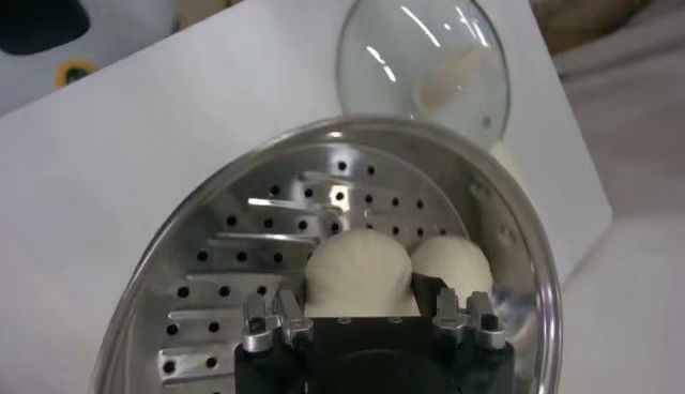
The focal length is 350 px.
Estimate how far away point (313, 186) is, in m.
0.257
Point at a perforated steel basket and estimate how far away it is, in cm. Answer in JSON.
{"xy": [396, 177], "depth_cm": 28.6}
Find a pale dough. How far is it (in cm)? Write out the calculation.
Location: (447, 257)
Edge pixels: (424, 242), (489, 292)
Apparent span = √((489 − 424)² + (292 − 242)²) = 82 px
True span ≈ 6.4 cm
Depth = focal length × true span / apparent span = 350 × 6.4 / 82 = 27.3 cm
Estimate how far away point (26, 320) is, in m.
0.304
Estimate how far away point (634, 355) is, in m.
0.461
